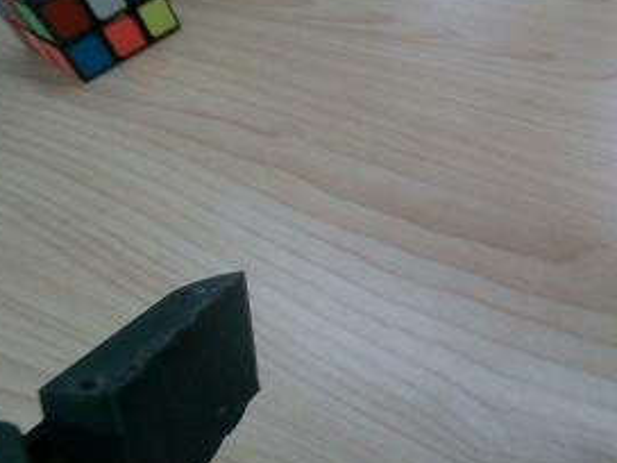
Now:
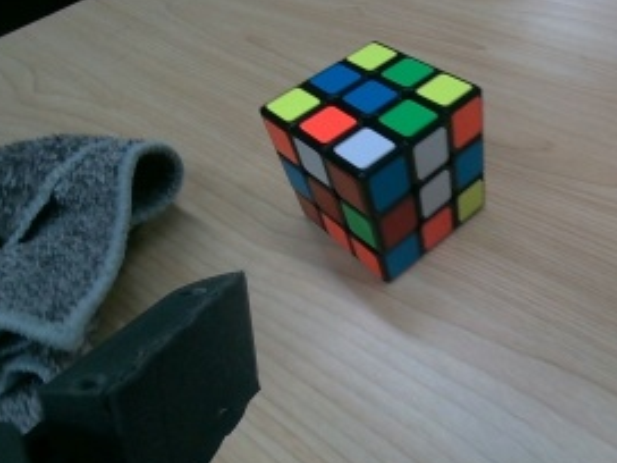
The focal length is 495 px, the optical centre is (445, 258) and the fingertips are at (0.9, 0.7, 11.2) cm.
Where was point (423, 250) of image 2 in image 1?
[117, 57]
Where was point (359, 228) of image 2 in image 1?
[25, 17]
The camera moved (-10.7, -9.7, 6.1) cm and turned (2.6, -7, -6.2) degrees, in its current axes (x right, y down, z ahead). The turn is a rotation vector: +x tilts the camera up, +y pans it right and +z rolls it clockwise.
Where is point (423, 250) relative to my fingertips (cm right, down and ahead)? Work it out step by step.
Same point in image 1: (117, 57)
Lens distortion: small
With the camera's turn undone = (117, 57) rotated by (-2.6, 7, 6.2) degrees = (222, 67)
Disparity in x = 222 - 423 = -201 px
Pixels from centre = 222 - 445 = -223 px
Depth = (focal length · move right - pixels from centre · move ahead) / disparity = (495 · (-10.7) - (-223) · 6.1) / (-201) = (-5296.5 - (-1360.3)) / (-201) = -3936.2 / (-201) = 19.6 cm
Right of the camera = (x - centre x) · depth / focal length = (423 - 445) · 19.6 / 495 = -0.9 cm
Down from the camera = (y - centre y) · depth / focal length = (250 - 258) · 19.6 / 495 = -0.3 cm
From the fingertips = (right, down, depth) - fingertips = (-0.9, -0.3, 19.6) - (0.9, 0.7, 11.2) = (-1.8, -1.0, 8.4) cm
Between the fingers? no
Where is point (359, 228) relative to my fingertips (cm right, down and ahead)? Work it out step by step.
Same point in image 1: (25, 17)
Lens distortion: small
With the camera's turn undone = (25, 17) rotated by (-2.6, 7, 6.2) degrees = (150, 27)
Disparity in x = 150 - 359 = -209 px
Pixels from centre = 150 - 445 = -295 px
Depth = (focal length · move right - pixels from centre · move ahead) / disparity = (495 · (-10.7) - (-295) · 6.1) / (-209) = (-5296.5 - (-1799.5)) / (-209) = -3497 / (-209) = 16.7 cm
Right of the camera = (x - centre x) · depth / focal length = (359 - 445) · 16.7 / 495 = -2.9 cm
Down from the camera = (y - centre y) · depth / focal length = (228 - 258) · 16.7 / 495 = -1.0 cm
From the fingertips = (right, down, depth) - fingertips = (-2.9, -1.0, 16.7) - (0.9, 0.7, 11.2) = (-3.8, -1.7, 5.5) cm
Between the fingers? no
